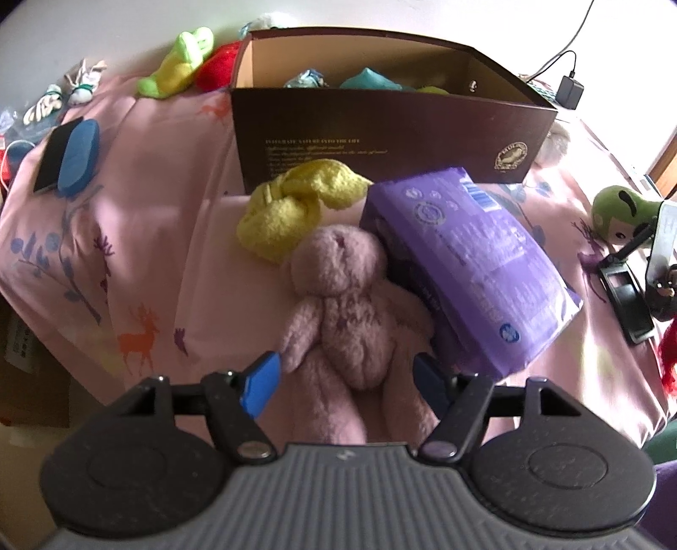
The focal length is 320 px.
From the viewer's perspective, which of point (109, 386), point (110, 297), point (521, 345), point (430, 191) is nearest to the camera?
point (521, 345)

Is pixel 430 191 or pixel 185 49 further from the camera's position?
pixel 185 49

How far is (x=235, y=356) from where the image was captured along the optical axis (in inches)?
7.84

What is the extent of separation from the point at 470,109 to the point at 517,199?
0.144 m

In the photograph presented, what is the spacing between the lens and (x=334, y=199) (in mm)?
226

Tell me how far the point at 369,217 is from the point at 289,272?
0.071m

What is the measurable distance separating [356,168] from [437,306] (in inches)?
5.93

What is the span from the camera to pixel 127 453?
48 millimetres

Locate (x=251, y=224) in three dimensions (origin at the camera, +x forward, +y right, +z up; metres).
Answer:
(0.218, -0.070, 0.041)

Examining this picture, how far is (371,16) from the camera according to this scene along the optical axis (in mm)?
478

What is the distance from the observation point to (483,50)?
55.7 centimetres

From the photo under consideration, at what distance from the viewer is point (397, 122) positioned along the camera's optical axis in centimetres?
22.7

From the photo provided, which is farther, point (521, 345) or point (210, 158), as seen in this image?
point (210, 158)

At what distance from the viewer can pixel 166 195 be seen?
287mm

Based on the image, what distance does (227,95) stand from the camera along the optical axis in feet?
1.342

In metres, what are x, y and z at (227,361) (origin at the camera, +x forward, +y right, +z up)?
(0.197, -0.082, -0.054)

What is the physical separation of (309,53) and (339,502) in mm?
441

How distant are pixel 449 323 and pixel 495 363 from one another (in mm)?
38

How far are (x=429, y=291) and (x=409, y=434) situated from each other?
0.086 m

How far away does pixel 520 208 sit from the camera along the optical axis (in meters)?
0.311

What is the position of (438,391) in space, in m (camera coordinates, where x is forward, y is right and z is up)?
(0.104, 0.032, -0.039)

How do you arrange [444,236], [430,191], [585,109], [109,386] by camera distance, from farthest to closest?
[585,109] > [109,386] > [430,191] > [444,236]
